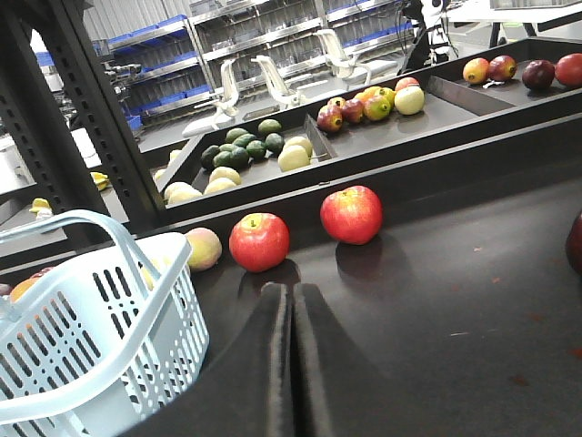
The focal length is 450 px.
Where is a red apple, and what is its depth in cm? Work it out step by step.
Location: (350, 213)
Edge pixels: (320, 215), (382, 215)
Span in pixels = 382 - 320 = 62 px
Real span ~ 9.7 cm
Distance = focal length * real span / span in pixels = 450 * 9.7 / 62 = 70.4 cm
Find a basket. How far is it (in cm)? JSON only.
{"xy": [100, 348], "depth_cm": 60.9}
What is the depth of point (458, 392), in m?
0.413
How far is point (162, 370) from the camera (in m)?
0.447
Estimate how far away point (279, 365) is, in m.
0.081
